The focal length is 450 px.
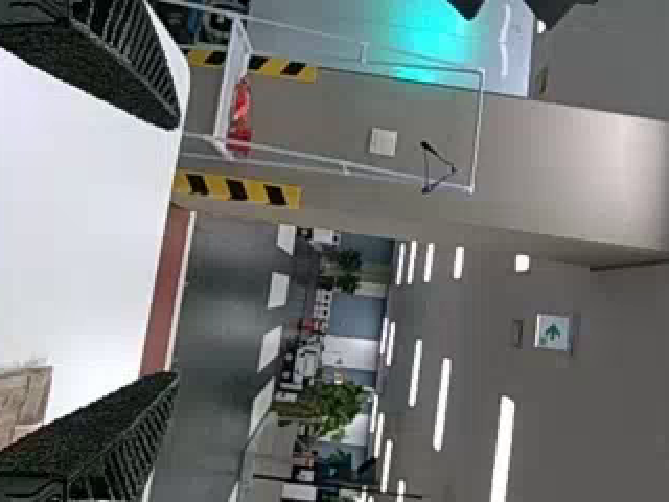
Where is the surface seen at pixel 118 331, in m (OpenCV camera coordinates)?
(-0.261, 0.098, 0.565)

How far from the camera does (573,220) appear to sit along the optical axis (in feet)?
6.984

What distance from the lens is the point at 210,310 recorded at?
3.839 meters

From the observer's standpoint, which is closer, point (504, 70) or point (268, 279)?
point (504, 70)

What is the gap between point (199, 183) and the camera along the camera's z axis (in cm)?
220.6

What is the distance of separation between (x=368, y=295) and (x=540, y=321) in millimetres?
8631

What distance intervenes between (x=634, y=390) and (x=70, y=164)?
2796 mm

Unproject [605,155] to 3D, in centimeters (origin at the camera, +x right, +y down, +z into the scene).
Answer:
(135.3, -47.6, 216.5)

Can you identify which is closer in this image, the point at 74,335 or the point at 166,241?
the point at 74,335

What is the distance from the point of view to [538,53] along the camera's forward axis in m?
4.457

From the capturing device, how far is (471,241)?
262.3 cm

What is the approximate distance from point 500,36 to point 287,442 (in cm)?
829.0

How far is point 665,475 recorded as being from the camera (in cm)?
204.2

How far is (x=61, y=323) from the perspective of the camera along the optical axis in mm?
459

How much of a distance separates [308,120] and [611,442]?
2.454m

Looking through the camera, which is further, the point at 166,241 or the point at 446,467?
the point at 446,467

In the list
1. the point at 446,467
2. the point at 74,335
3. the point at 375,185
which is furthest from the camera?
the point at 446,467

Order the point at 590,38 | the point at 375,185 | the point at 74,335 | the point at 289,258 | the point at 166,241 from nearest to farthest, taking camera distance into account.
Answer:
the point at 74,335
the point at 375,185
the point at 166,241
the point at 590,38
the point at 289,258

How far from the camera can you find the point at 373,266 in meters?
11.691

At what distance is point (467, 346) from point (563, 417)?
2540 millimetres

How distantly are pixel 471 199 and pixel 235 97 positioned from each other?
118.0 cm

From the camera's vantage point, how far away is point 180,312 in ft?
10.500

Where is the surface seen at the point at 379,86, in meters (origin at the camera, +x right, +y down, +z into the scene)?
(0.225, -0.813, 2.226)
